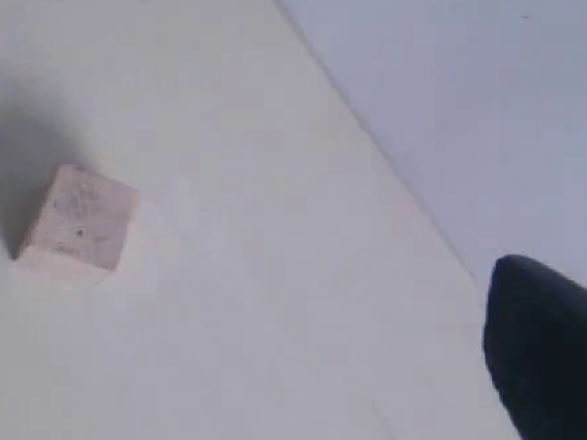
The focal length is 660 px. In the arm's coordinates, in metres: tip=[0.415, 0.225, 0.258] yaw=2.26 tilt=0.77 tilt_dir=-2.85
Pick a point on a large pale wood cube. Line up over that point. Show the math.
Large pale wood cube: at (78, 235)
Going straight down, the gripper lands at: (24, 344)
Offset right in the image: about 0.016 m
Offset up in the image: about 0.056 m
Image right, in the arm's axes = (cos(yaw), sin(yaw)) = (cos(2.26), sin(2.26)) = (-0.636, 0.772)
Image up, in the arm's axes = (-sin(yaw), cos(yaw)) = (-0.772, -0.636)
Move = offset right * image right + offset up * image up = 0.016 * (-0.636, 0.772) + 0.056 * (-0.772, -0.636) = (-0.053, -0.023) m
Target = tip + move = (0.415, 0.225) + (-0.053, -0.023) = (0.362, 0.202) m
Distance to move = sqrt((-0.053)^2 + (-0.023)^2) = 0.058 m
Lined up before the move (within 0.02 m)? 0.058 >= 0.02, so no
